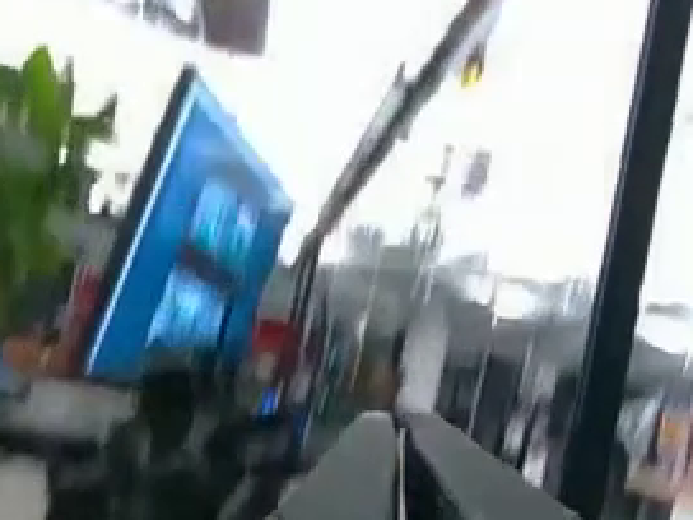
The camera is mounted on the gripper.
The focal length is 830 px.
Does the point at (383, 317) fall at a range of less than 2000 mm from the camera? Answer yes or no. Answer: no
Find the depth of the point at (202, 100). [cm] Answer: 111.4 cm
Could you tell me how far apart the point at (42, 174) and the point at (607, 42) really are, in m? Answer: 3.868 m
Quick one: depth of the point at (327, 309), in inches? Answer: 173.7 in
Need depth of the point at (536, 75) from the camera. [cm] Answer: 409.6 cm
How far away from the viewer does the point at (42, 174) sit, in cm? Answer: 48.9 cm
